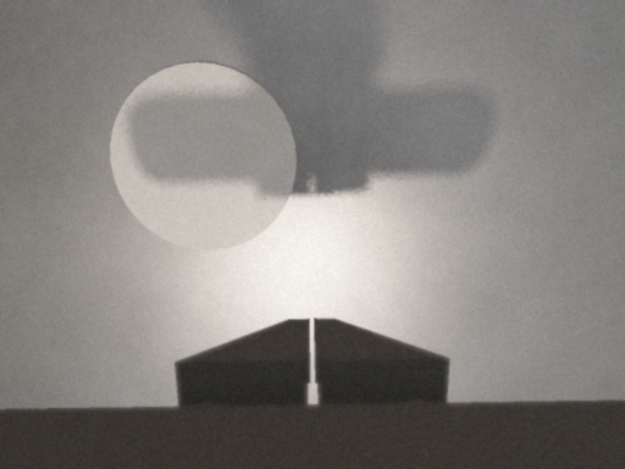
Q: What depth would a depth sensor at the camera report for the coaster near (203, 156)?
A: 20.0 cm.
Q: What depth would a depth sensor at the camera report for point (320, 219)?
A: 21.2 cm.
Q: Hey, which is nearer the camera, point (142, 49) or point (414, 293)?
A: Point (142, 49).
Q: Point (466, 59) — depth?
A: 19.7 cm.
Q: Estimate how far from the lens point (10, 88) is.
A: 19.6 cm.
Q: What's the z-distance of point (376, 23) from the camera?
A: 19.3 cm.
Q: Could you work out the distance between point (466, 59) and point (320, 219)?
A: 10.1 cm.
